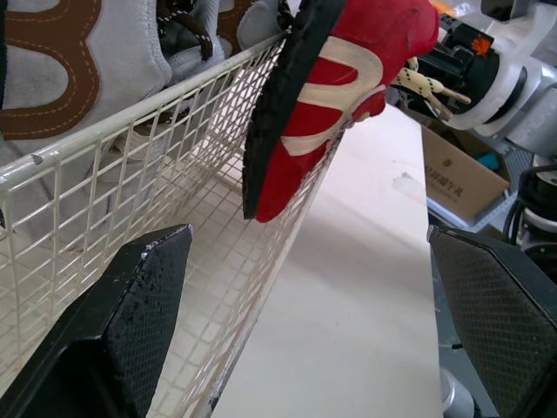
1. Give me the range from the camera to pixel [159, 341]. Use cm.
7.5
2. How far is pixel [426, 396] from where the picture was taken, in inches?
9.8
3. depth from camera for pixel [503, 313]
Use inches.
2.7
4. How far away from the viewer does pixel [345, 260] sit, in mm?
316
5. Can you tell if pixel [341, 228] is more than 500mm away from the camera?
No.
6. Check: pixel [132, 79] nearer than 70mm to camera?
No.
